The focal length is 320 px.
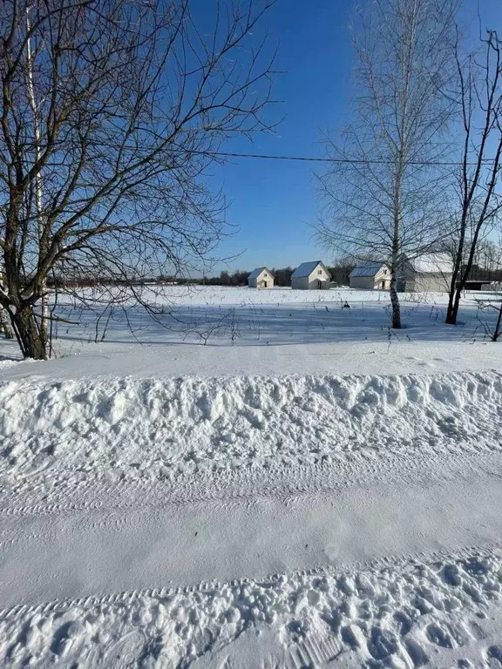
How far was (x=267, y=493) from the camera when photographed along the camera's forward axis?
271cm

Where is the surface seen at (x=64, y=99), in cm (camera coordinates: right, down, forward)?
(-263, -332, 450)

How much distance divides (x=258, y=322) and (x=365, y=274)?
1625 inches

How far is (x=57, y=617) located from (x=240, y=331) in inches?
382

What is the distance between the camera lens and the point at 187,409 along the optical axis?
3.76 m

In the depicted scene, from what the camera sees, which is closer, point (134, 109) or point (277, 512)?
point (277, 512)

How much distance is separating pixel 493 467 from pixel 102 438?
3936mm

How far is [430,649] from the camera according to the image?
1577mm

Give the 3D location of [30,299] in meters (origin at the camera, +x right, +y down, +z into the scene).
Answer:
(-3.67, -0.59, 5.28)

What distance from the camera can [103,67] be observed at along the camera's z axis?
13.6ft

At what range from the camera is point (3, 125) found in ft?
15.0

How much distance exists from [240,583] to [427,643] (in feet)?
3.30

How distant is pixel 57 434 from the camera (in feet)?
11.2

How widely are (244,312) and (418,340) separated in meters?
10.8

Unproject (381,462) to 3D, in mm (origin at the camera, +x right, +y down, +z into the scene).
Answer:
(1282, 1265, 3127)

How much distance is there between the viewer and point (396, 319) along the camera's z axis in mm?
12227

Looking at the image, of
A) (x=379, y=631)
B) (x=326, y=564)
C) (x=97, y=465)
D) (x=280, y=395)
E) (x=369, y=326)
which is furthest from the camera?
(x=369, y=326)

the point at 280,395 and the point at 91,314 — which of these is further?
the point at 91,314

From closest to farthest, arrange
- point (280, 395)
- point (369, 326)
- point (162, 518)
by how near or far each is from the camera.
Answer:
point (162, 518) → point (280, 395) → point (369, 326)

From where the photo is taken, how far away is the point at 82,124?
4.56 meters

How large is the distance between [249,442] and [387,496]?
1.37 meters

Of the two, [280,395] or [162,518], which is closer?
[162,518]

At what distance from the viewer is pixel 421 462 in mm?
3143
